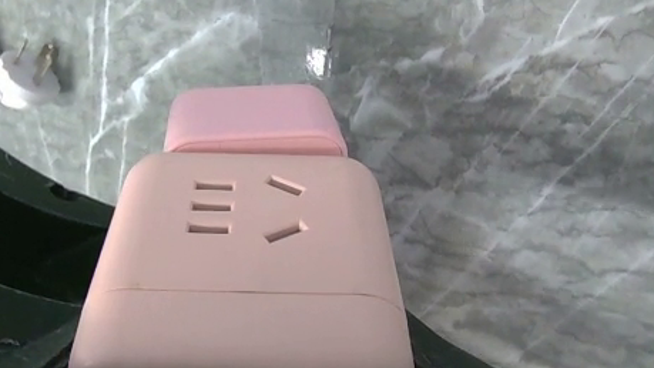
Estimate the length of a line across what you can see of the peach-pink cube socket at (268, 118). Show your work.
True span ≈ 4.1 cm
Endpoints: (170, 116), (336, 120)
Span in pixels = √((336 - 170)² + (120 - 116)²) = 166 px
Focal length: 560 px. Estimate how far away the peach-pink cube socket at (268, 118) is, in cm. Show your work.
Distance = focal length · true span / span in pixels = 560 · 4.1 / 166 = 13.8 cm
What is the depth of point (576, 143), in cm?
16.9
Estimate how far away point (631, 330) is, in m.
0.181
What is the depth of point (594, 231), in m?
0.176
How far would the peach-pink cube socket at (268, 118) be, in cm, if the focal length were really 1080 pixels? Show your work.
Distance = focal length · true span / span in pixels = 1080 · 4.1 / 166 = 26.7 cm
